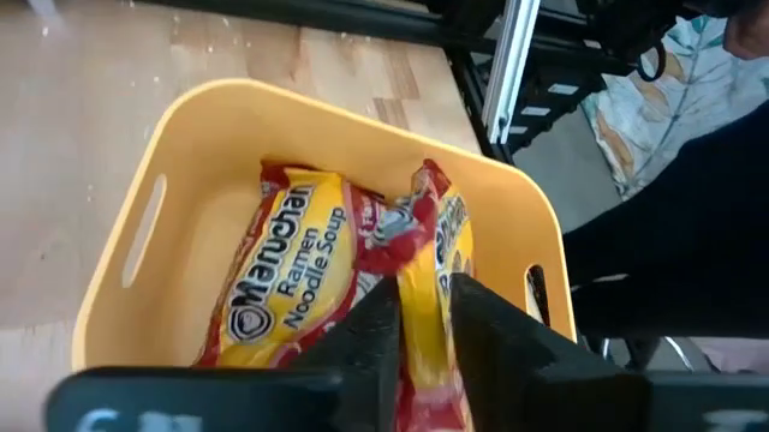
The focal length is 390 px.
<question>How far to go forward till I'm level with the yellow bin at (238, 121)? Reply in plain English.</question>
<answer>94 millimetres in the pointing direction.</answer>
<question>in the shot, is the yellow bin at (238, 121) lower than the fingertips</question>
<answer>No.</answer>
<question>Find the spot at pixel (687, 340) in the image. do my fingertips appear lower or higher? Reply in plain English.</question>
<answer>In the image, the fingertips appear higher than the spot at pixel (687, 340).</answer>
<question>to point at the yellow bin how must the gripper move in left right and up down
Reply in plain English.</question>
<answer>82 millimetres left and 36 millimetres up to line up with the yellow bin.</answer>
